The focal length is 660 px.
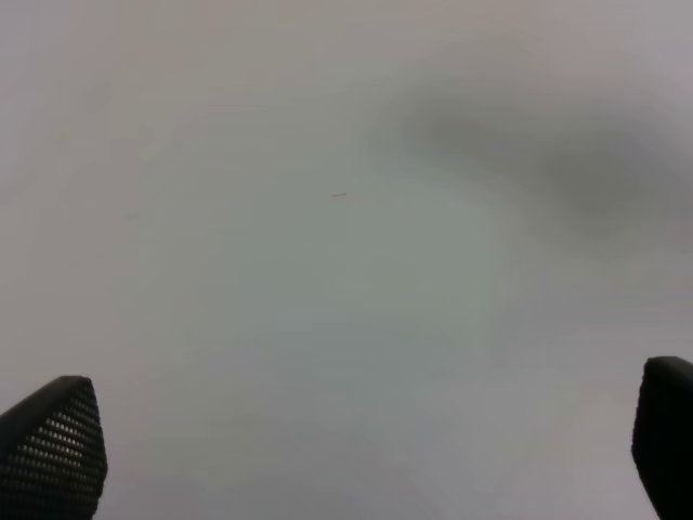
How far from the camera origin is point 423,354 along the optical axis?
39.3cm

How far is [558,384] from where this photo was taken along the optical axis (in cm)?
38.0

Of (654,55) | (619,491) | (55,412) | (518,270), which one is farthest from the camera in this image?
(654,55)

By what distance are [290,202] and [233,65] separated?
0.473 ft

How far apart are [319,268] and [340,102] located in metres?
0.146

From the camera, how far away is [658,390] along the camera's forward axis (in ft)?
0.372

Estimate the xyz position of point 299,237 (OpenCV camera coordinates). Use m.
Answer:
(-0.034, -0.016, 0.442)

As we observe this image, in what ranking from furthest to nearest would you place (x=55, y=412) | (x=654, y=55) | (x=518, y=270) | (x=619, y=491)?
(x=654, y=55) > (x=518, y=270) > (x=619, y=491) > (x=55, y=412)

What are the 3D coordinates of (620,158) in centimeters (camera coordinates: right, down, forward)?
(18.7, -7.1, 46.0)

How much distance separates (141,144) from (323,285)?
0.605 ft

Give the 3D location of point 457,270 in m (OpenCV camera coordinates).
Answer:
(0.069, 0.006, 0.422)

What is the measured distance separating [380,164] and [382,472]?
21.5 cm

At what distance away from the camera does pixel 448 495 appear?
0.352 metres

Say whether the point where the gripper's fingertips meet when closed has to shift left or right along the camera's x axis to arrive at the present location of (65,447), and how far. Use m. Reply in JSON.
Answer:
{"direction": "left", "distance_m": 0.048}

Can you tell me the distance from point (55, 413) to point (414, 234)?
1.147 ft

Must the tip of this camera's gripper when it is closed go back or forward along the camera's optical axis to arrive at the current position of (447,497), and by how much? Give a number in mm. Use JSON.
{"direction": "forward", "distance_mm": 231}

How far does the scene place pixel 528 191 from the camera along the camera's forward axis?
0.450 metres

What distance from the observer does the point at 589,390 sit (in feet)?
1.237

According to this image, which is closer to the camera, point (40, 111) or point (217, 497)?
point (217, 497)

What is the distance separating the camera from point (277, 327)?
0.408 metres

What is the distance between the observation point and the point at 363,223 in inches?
17.52

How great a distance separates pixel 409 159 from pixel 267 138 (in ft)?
0.349

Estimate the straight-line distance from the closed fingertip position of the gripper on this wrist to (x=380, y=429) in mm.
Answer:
261

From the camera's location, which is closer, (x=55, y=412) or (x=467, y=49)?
(x=55, y=412)

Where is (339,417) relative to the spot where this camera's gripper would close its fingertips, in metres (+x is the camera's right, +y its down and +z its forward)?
(-0.010, 0.061, 0.256)

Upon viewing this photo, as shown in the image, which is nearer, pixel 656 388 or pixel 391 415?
pixel 656 388

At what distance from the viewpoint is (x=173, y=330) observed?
1.347ft
